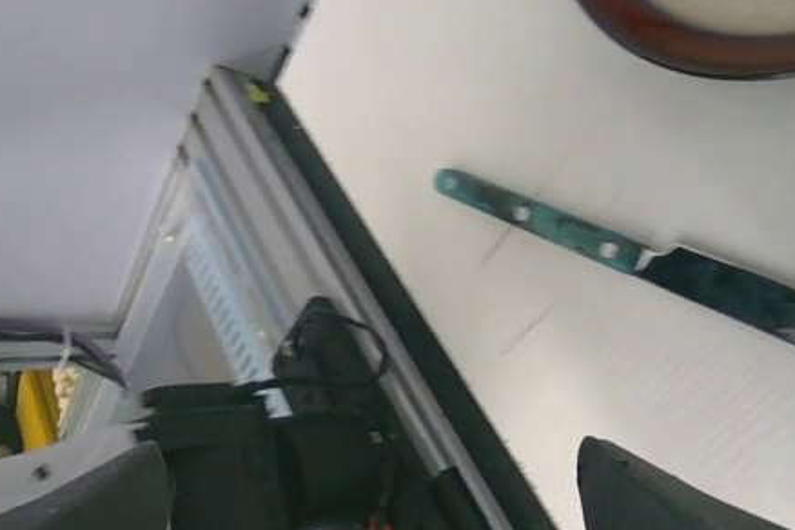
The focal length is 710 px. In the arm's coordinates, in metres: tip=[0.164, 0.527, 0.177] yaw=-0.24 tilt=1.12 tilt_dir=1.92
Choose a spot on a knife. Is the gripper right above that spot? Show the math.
Knife: at (725, 287)
Spot straight below the gripper: (712, 410)
Offset right in the picture ≈ 0.006 m
Offset up in the picture ≈ 0.044 m
Picture right, in the arm's axes = (cos(yaw), sin(yaw)) = (cos(-0.24), sin(-0.24)) = (0.971, -0.238)
Picture up, in the arm's axes = (-sin(yaw), cos(yaw)) = (0.238, 0.971)
Move = offset right × picture right + offset up × picture up = 0.006 × (0.971, -0.238) + 0.044 × (0.238, 0.971) = (0.016, 0.041) m
New position = tip + move = (0.164, 0.527) + (0.016, 0.041) = (0.180, 0.568) m
Distance to move = √(0.016² + 0.041²) = 0.044 m
Lined up (within 0.02 m)? 0.044 ≥ 0.02, so no
